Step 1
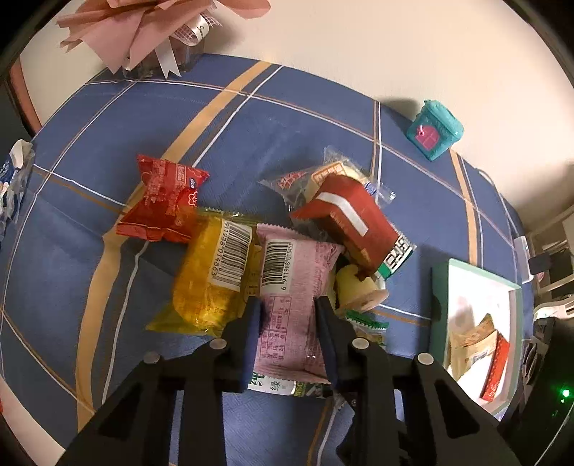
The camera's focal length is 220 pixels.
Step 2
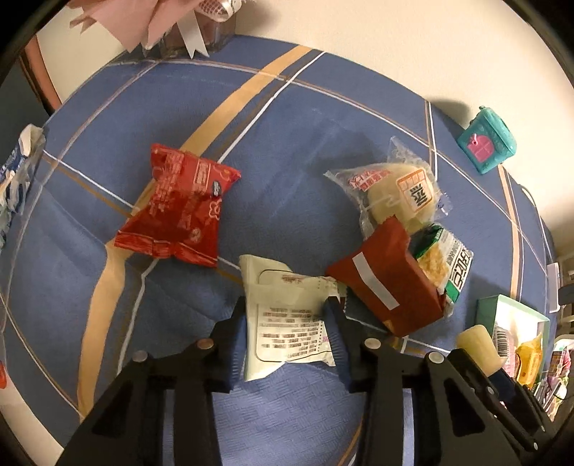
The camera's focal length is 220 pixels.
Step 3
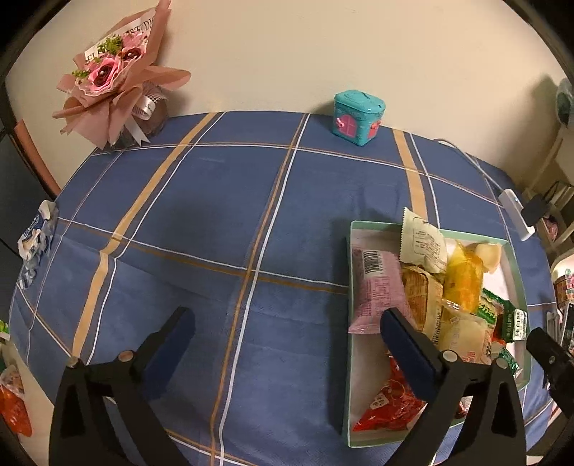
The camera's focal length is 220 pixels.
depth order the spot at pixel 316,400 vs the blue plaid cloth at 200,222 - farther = the blue plaid cloth at 200,222
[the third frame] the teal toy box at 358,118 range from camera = 0.314 meters
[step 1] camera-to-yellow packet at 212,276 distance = 0.130 meters
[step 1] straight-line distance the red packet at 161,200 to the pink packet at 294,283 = 0.118 meters
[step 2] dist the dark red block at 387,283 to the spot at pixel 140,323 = 0.170 meters
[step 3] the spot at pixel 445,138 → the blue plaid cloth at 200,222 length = 0.558 meters
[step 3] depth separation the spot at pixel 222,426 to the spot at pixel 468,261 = 0.036 meters
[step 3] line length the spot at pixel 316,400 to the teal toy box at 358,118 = 0.401 meters
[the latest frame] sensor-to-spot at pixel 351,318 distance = 0.188 meters
